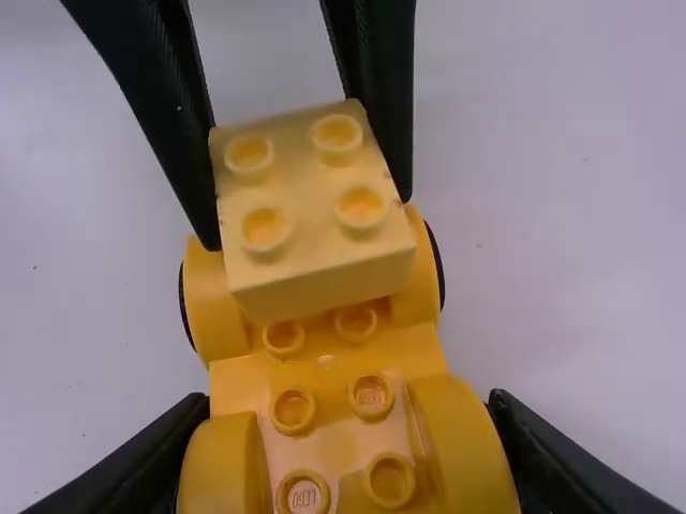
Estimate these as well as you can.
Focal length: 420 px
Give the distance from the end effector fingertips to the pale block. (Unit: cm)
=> It's 5.0 centimeters.
